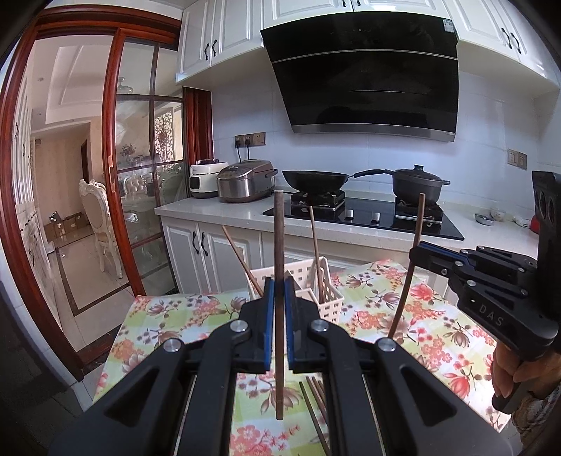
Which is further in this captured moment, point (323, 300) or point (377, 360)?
point (323, 300)

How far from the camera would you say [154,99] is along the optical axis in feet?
3.665

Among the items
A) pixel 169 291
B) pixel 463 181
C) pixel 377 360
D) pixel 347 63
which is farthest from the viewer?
pixel 169 291

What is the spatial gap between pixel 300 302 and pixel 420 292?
0.541 m

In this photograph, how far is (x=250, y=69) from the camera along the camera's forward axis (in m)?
1.042

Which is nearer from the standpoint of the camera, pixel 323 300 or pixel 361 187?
pixel 323 300

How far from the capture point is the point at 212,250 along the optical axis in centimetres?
104.2

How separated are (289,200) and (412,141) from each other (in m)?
0.761

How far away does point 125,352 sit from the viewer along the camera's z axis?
0.309 meters

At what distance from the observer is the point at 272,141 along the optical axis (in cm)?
131.6

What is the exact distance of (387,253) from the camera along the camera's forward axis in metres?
0.631

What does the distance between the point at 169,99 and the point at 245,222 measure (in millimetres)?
1208

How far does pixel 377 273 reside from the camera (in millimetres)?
586

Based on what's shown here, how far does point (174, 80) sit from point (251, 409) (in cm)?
185.6

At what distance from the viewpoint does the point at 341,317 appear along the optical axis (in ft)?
1.415

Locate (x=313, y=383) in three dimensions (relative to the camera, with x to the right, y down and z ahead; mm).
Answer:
(54, 245, 281)

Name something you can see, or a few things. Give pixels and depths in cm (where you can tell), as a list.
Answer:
- floral tablecloth (182, 316): 44.2 cm
- kitchen counter (217, 214): 95.6 cm
- glass sliding door (140, 175)
- dark wooden chopstick (279, 246)
- white slotted utensil basket (330, 298)

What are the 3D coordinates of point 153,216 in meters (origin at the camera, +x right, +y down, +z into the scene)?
(-0.887, -0.099, 1.332)
